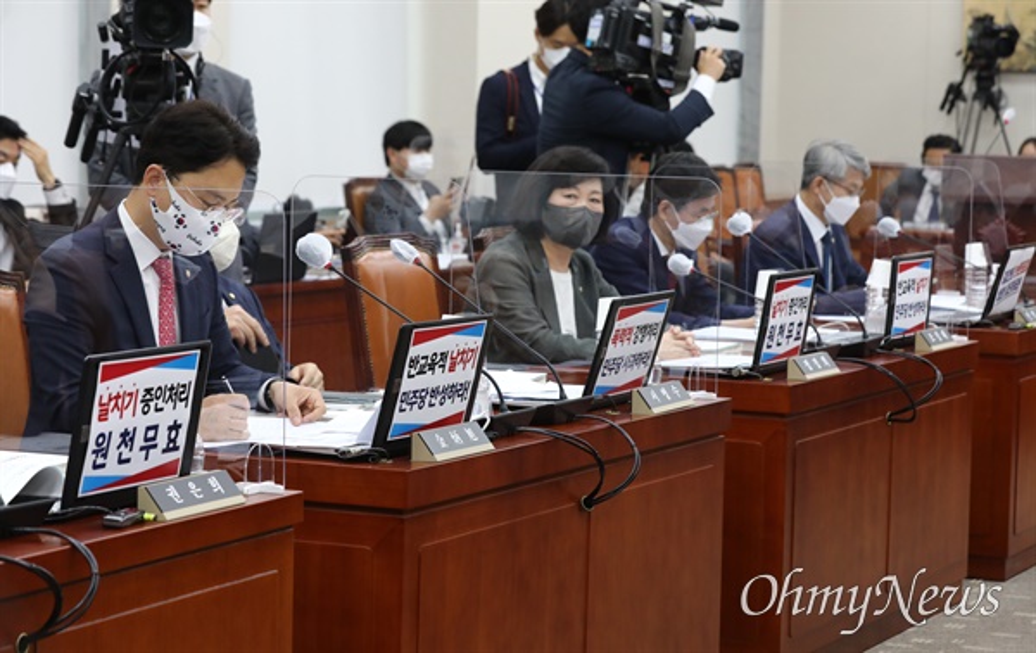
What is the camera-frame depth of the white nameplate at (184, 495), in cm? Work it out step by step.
Edges: (137, 507), (237, 485)
Physical size across the line of sight ≈ 11.1 cm
Size in the image = √((237 − 137)² + (507 − 485)²) = 102 px
Focal length ≈ 3550 px
Depth = focal length × physical size ÷ size in the image = 3550 × 11.1 ÷ 102 = 386.3 cm
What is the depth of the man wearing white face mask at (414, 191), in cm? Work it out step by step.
Edges: (409, 119), (409, 234)
Physical size across the line of sight ≈ 19.6 cm
Size in the image = 234 − 119 = 115 px
Depth = focal length × physical size ÷ size in the image = 3550 × 19.6 ÷ 115 = 605.0 cm
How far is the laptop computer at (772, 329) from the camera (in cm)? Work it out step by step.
Edges: (691, 372), (815, 271)
Physical size across the line of sight ≈ 30.3 cm
Size in the image = √((815 − 691)² + (372 − 271)²) = 160 px
Depth = focal length × physical size ÷ size in the image = 3550 × 30.3 ÷ 160 = 672.3 cm
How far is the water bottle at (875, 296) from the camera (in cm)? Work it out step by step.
Edges: (880, 258), (872, 334)
Physical size across the line of sight ≈ 16.8 cm
Size in the image = √((880 − 872)² + (334 − 258)²) = 76 px
Depth = focal length × physical size ÷ size in the image = 3550 × 16.8 ÷ 76 = 784.7 cm
